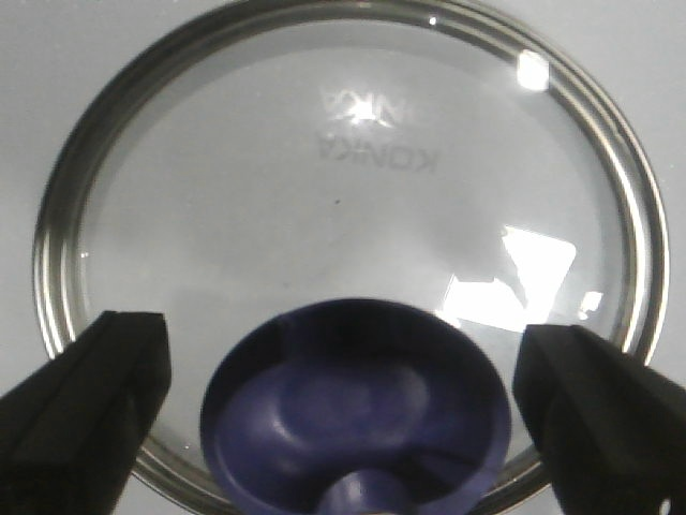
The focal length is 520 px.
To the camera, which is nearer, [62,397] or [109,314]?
[62,397]

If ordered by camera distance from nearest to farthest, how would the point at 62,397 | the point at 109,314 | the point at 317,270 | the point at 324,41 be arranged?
the point at 62,397
the point at 109,314
the point at 324,41
the point at 317,270

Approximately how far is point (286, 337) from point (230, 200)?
0.056m

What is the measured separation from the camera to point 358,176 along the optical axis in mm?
147

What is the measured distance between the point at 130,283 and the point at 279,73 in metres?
0.076

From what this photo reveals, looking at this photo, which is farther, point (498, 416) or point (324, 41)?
point (324, 41)

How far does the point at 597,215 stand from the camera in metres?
0.151

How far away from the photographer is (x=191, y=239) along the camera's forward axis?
0.152m

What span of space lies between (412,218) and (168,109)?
0.073 metres

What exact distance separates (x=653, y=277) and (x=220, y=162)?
0.419ft

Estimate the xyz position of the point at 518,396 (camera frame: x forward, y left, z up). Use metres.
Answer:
(0.109, -0.036, -0.033)

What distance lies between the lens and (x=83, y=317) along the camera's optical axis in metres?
0.159

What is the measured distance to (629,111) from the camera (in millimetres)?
141

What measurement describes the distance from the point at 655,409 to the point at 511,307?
8.3 centimetres

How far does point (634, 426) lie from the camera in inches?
3.07

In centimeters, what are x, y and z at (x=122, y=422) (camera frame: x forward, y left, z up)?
(8.2, 3.4, -2.9)

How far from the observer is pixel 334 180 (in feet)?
0.483

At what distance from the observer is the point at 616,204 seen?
0.150 m

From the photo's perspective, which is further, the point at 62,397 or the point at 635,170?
the point at 635,170

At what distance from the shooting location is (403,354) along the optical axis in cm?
10.8

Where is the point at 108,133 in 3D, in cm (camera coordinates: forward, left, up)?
(14.2, 6.3, 2.7)

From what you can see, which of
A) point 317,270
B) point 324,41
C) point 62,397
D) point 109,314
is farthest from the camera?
point 317,270

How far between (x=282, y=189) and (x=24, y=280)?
8.1cm
